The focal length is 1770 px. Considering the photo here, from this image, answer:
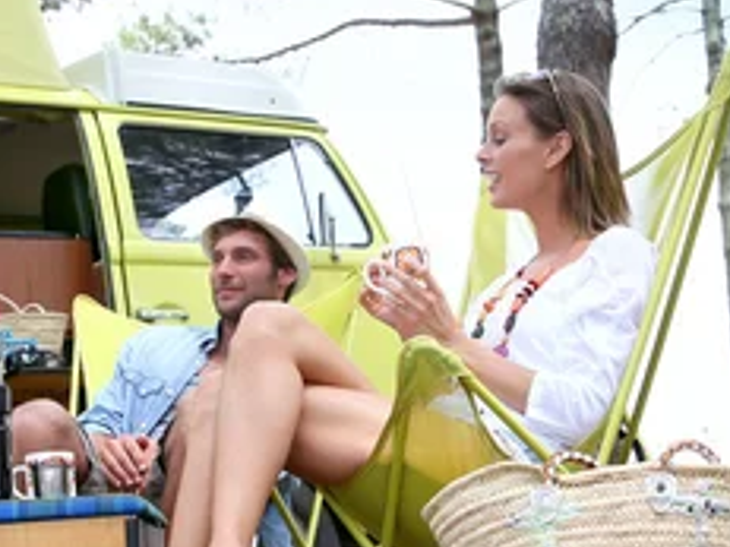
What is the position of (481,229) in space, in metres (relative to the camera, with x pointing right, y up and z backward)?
(0.25, 0.09, -3.85)

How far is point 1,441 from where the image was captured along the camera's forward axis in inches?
124

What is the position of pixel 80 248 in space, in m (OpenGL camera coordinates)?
(-0.82, 0.07, -5.08)

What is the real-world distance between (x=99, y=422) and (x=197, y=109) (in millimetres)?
1565

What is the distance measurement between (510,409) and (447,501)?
19 cm

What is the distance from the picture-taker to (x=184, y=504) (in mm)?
2876

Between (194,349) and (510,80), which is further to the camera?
(194,349)

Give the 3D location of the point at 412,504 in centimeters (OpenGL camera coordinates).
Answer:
(8, -39, -299)

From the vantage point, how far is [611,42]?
6874 mm

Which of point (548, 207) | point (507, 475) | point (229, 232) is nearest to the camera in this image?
point (507, 475)

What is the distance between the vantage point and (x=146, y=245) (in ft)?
15.6

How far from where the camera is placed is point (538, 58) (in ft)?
22.4

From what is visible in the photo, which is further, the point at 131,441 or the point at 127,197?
the point at 127,197

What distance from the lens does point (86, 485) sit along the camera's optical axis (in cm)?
357

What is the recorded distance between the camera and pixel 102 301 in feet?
15.9

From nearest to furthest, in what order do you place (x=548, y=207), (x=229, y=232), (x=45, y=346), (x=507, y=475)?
(x=507, y=475)
(x=548, y=207)
(x=229, y=232)
(x=45, y=346)

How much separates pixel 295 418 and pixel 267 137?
242cm

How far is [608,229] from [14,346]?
86.1 inches

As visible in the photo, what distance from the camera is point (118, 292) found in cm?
473

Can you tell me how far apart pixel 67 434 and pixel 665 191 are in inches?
49.0

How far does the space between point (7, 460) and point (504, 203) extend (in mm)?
996

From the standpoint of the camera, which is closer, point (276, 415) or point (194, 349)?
point (276, 415)

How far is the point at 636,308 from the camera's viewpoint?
289 cm
